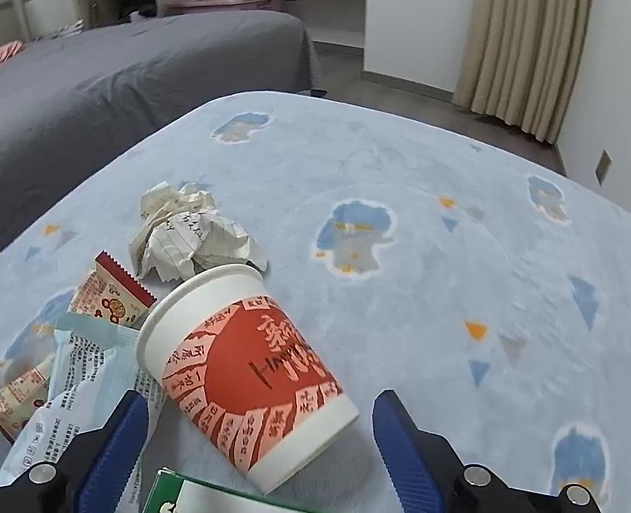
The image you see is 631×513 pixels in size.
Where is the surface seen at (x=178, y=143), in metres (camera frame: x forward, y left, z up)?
(0.381, 0.144, 0.127)

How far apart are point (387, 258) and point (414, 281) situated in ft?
0.085

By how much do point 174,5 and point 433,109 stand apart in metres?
1.752

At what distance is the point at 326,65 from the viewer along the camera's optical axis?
2.101 m

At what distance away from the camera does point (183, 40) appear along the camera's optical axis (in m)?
0.743

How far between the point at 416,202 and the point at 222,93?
68.8 centimetres

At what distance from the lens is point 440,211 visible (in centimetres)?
30.8

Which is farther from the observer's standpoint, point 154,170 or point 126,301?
point 154,170

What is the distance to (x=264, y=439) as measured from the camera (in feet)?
0.393

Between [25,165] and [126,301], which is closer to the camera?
[126,301]

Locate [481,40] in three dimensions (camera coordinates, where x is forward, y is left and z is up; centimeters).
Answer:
(140.4, -78.1, 99.9)

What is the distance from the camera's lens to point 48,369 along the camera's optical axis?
0.470 feet

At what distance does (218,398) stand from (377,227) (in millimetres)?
194

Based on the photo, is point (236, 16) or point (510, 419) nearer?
point (510, 419)

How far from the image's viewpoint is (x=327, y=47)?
237.1cm

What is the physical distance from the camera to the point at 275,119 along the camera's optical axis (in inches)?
16.79

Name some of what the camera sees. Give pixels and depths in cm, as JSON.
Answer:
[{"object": "light blue wrapper", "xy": [87, 382], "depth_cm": 13.0}, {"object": "snack wrapper", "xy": [111, 302], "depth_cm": 19.0}, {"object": "crumpled paper", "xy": [191, 240], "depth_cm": 22.0}, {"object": "paper cup", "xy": [251, 376], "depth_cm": 12.9}]

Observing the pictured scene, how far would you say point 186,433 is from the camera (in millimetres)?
164
